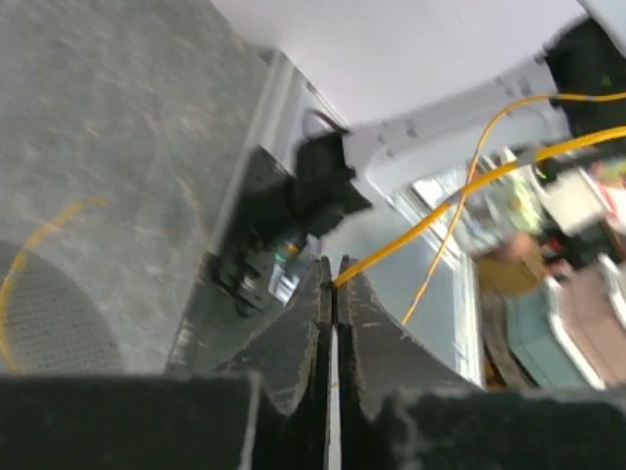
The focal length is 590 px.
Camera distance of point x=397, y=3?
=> 0.765 m
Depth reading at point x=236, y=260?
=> 0.595 m
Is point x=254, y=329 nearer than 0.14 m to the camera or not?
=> yes
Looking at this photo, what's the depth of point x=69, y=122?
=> 0.501 m
